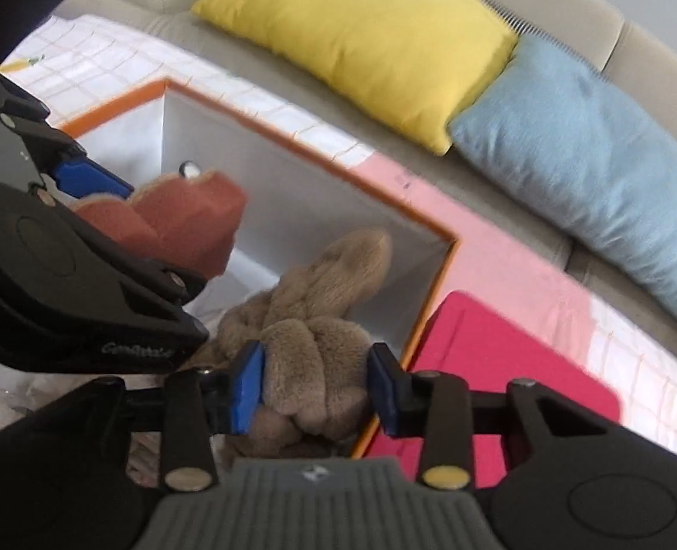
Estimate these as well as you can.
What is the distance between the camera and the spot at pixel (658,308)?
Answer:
Approximately 46.2 cm.
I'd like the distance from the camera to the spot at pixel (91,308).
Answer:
Approximately 8.4 cm.
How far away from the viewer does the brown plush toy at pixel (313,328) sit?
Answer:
Approximately 14.0 cm.
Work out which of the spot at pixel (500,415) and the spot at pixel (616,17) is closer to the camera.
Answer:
The spot at pixel (500,415).
